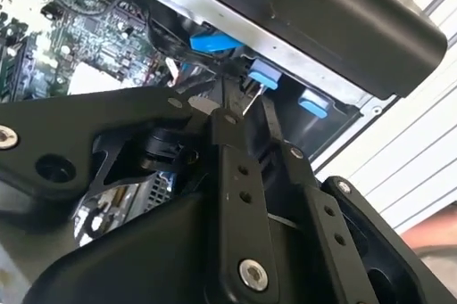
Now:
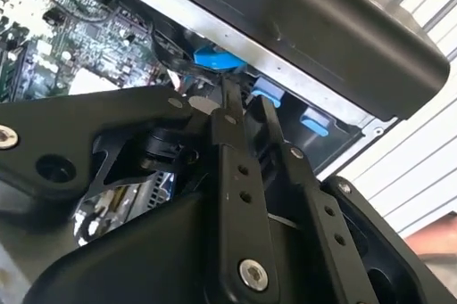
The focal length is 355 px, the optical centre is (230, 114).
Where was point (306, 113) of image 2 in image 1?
[304, 95]
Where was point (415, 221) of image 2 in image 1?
[418, 212]
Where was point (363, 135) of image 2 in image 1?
[362, 114]
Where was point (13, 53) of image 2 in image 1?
[13, 49]
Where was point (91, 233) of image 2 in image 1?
[95, 228]
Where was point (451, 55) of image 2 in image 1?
[451, 41]
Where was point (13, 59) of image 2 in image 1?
[13, 54]
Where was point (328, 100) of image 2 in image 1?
[326, 79]
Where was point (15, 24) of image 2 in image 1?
[14, 20]
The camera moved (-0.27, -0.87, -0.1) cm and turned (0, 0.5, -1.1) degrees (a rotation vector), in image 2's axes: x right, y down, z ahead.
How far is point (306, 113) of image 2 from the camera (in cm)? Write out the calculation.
Match in image 1: (304, 95)
Lens distortion: small
Without the rotation = (304, 95) rotated by (0, -0.5, 1.1) degrees = (301, 96)
Disparity in y = 96 − 113 = -17 px
Pixels from centre = 96 − 114 = -18 px
Depth = (focal length × move down − pixels from centre × move ahead) ÷ disparity = (355 × (-0.87) − (-18) × (-0.1)) ÷ (-17) = (-308.85 − 1.8) ÷ (-17) = -310.65 ÷ (-17) = 18.3 cm
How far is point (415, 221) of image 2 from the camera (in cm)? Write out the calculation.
Match in image 1: (418, 212)
Lens distortion: small
Without the rotation = (418, 212) rotated by (0, -0.5, 1.1) degrees = (412, 215)
Disparity in y = 215 − 221 = -6 px, too small to triangulate
Depth by eye ≈ 45.5 cm
